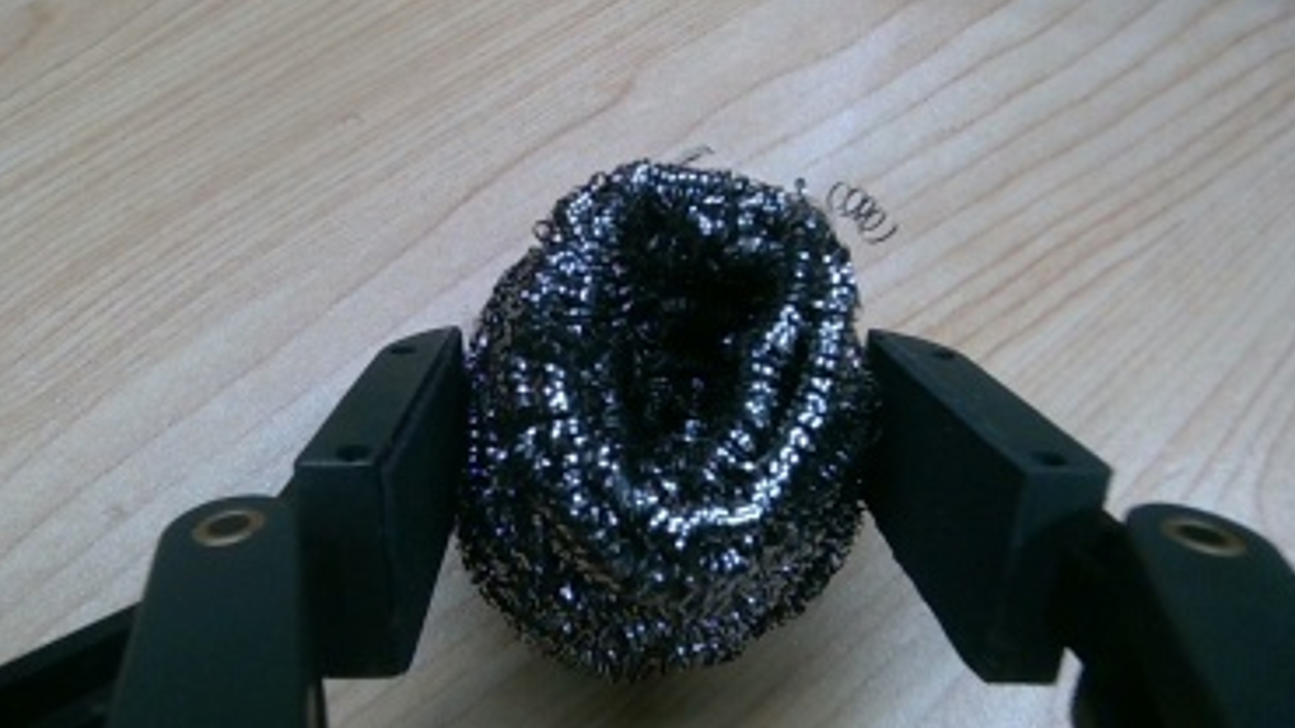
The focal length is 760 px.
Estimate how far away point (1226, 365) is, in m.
0.127
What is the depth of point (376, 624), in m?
0.072
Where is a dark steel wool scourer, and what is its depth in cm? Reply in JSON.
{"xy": [589, 495], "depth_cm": 7.5}
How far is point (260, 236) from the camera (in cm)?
14.4
